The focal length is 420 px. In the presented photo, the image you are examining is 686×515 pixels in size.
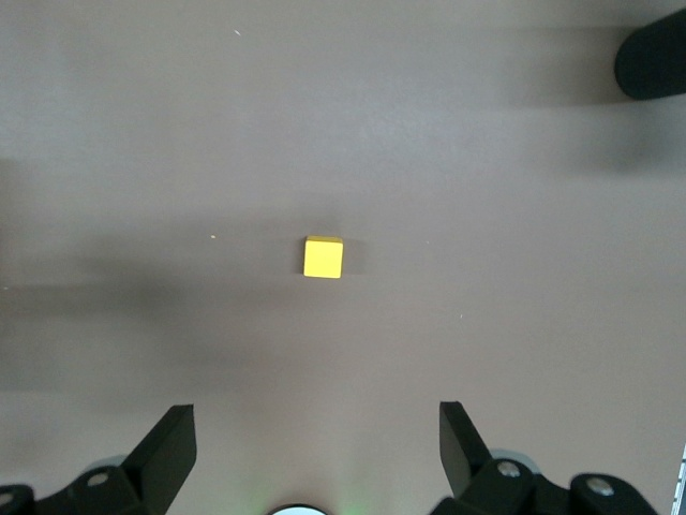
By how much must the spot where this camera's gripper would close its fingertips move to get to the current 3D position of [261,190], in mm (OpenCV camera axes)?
(-108, -156, 418)

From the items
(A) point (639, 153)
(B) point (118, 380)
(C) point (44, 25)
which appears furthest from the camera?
(B) point (118, 380)

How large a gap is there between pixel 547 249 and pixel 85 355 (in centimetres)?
71.8

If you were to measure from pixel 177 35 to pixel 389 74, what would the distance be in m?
0.281

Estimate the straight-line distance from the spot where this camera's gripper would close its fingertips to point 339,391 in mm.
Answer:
514

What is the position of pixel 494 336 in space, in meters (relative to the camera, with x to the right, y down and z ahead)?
(0.231, 0.119, 0.641)

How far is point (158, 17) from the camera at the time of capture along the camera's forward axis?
20.77 inches

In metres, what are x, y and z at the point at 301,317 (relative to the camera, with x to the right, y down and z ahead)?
(-0.066, 0.087, 0.627)

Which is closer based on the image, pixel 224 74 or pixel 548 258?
pixel 224 74

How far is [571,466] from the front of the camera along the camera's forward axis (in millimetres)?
699

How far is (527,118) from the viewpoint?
56.8 centimetres

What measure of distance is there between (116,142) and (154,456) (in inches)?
21.95

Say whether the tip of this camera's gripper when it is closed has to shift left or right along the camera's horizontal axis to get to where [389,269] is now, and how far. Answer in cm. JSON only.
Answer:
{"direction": "right", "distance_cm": 7.6}

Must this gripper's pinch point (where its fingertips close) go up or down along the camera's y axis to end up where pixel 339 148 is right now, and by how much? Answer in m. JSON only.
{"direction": "up", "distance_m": 0.212}

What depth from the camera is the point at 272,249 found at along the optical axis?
1.975 feet

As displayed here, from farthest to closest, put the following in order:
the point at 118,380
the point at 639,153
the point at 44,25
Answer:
the point at 118,380 → the point at 639,153 → the point at 44,25

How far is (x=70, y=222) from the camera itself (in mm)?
585

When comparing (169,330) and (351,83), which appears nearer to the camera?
(351,83)

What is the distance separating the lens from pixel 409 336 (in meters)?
0.638

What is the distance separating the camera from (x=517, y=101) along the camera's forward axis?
22.13 inches

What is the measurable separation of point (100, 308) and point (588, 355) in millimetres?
758

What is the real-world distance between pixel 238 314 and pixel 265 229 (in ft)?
0.452

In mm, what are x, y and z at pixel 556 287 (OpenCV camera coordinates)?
(320, 42, 625)

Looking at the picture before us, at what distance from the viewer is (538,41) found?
1.788 feet

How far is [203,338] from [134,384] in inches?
5.41

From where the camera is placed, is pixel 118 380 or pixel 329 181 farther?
pixel 118 380

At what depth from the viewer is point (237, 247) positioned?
1.967 ft
